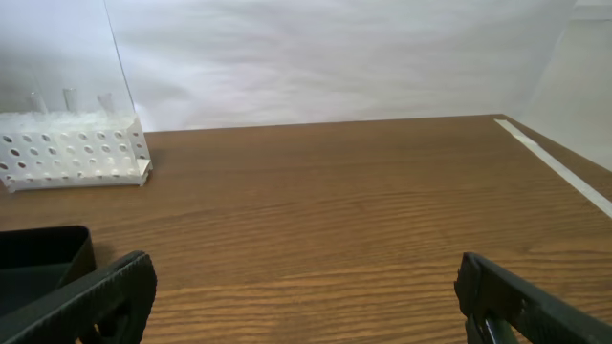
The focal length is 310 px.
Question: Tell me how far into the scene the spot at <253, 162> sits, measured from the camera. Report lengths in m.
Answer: About 0.502 metres.

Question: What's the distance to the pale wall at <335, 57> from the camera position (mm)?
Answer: The depth is 578 millimetres.

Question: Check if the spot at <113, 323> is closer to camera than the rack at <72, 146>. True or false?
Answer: true

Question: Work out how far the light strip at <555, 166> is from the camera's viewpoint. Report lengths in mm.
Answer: The camera is 506 millimetres from the light strip at <555, 166>.

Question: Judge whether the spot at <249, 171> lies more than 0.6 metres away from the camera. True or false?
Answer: false

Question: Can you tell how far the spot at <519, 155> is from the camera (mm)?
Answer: Approximately 536 millimetres.

